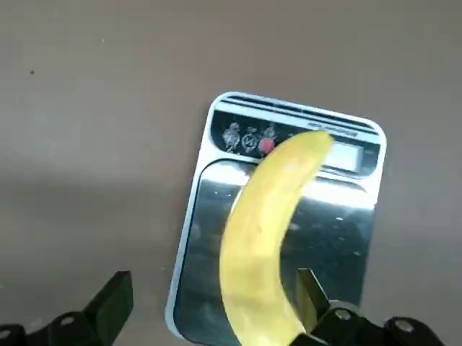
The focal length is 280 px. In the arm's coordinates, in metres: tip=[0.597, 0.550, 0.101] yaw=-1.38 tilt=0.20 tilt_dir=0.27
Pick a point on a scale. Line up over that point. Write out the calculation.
Scale: at (216, 217)
Where the gripper would land: (220, 257)
Gap right in the image: about -0.005 m
Gap up in the image: about 0.026 m
Image right, in the arm's axes = (cos(yaw), sin(yaw)) = (cos(-1.38), sin(-1.38)) = (0.190, -0.982)
Image up, in the arm's axes = (-sin(yaw), cos(yaw)) = (0.982, 0.190)
Move = gap right * image right + gap up * image up = -0.005 * (0.190, -0.982) + 0.026 * (0.982, 0.190) = (0.025, 0.010) m
Target = tip + move = (0.597, 0.550) + (0.025, 0.010) = (0.622, 0.560) m
Length of the move = sqrt(0.025^2 + 0.010^2) = 0.027 m
Lined up before moving (within 0.02 m)? 0.027 >= 0.02, so no
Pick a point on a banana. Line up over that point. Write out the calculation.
Banana: at (263, 230)
Where the gripper would land: (220, 257)
Gap right in the image: about 0.028 m
Gap up in the image: about 0.020 m
Image right, in the arm's axes = (cos(yaw), sin(yaw)) = (cos(-1.38), sin(-1.38)) = (0.190, -0.982)
Image up, in the arm's axes = (-sin(yaw), cos(yaw)) = (0.982, 0.190)
Move = gap right * image right + gap up * image up = 0.028 * (0.190, -0.982) + 0.020 * (0.982, 0.190) = (0.025, -0.024) m
Target = tip + move = (0.597, 0.550) + (0.025, -0.024) = (0.622, 0.526) m
Length of the move = sqrt(0.025^2 + (-0.024)^2) = 0.035 m
Lined up before moving (within 0.02 m)? 0.035 >= 0.02, so no
